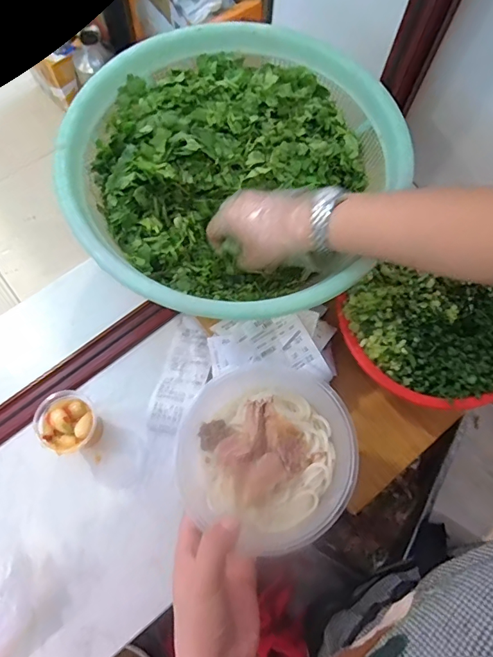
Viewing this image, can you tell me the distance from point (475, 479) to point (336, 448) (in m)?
0.361

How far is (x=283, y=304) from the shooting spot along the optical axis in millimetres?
424

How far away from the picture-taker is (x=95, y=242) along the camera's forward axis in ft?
1.391

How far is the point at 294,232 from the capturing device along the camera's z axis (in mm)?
398

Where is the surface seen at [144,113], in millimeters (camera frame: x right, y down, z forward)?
(-110, -233, 493)

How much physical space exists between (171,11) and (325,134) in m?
0.863

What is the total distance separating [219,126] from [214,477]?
0.374 m

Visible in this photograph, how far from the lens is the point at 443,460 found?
0.600 m

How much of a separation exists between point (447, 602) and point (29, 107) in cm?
194.2

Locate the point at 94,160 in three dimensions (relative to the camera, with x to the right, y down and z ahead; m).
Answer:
(-0.162, -0.178, 0.482)

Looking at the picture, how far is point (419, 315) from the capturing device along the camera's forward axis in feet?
1.497

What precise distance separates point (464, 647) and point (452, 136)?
0.517 m

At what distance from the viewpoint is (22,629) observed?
1.422ft

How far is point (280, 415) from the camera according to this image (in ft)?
1.278

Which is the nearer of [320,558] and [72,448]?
[72,448]

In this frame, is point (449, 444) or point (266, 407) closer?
point (266, 407)

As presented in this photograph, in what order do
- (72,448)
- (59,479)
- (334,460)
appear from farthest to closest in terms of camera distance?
(59,479), (72,448), (334,460)

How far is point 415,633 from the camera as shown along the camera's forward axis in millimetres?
257

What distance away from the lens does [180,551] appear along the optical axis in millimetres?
374

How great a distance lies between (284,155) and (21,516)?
0.489 metres

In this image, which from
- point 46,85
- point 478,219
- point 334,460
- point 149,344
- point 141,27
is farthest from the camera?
point 46,85

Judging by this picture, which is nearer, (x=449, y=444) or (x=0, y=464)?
(x=0, y=464)

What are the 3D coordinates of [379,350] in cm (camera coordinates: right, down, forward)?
(13.5, 2.2, 45.9)
